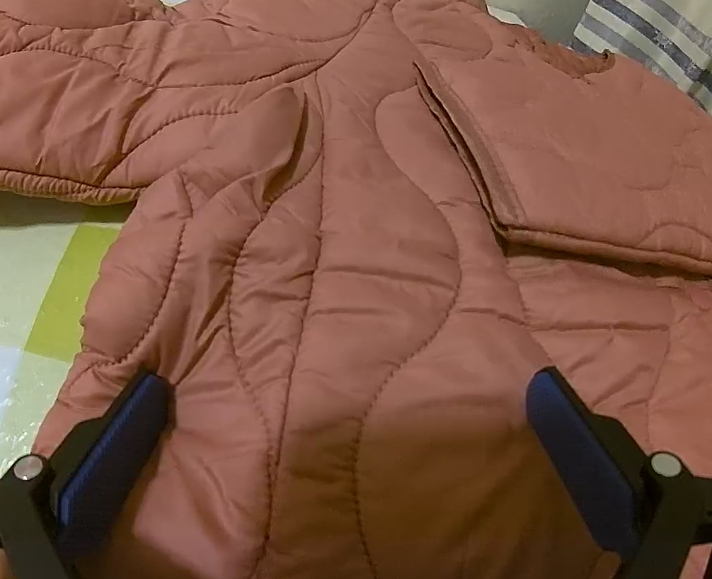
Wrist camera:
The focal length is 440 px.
- If I'm looking through this camera, how far away is pixel (512, 570), in m?
- 0.094 m.
- Along the camera's optical axis, how much farther is pixel (64, 334) than pixel (230, 467), in m?
- 0.024 m.
- Tell me the distance from the viewpoint to pixel (265, 424). In m, please.
- 0.104 m.
